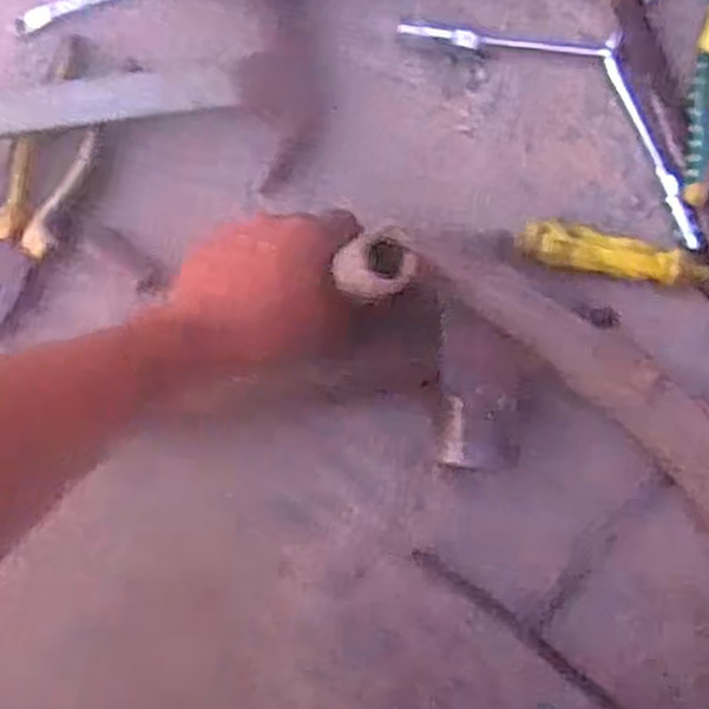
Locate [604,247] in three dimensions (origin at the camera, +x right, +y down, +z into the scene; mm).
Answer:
(156, -67, 542)

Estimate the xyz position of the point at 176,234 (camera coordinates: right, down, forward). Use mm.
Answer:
(-111, -75, 560)

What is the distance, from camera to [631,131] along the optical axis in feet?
1.837

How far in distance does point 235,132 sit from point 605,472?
31.5 centimetres

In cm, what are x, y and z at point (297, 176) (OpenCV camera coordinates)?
(-3.5, -11.3, 56.2)

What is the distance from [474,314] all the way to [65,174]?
26.5 centimetres

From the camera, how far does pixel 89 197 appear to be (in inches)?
21.95

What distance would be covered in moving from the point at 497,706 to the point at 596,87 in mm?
405

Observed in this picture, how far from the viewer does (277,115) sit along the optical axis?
0.553 meters

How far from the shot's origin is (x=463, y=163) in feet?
1.885

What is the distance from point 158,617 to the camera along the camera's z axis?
1.904ft

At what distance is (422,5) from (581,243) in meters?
0.182

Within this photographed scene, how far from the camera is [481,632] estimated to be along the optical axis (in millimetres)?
572

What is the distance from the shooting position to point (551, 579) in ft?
1.864

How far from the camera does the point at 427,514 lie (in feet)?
1.854

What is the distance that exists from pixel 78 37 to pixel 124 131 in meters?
0.071

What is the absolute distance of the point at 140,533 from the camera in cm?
58.0

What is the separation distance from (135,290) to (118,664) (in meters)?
0.237
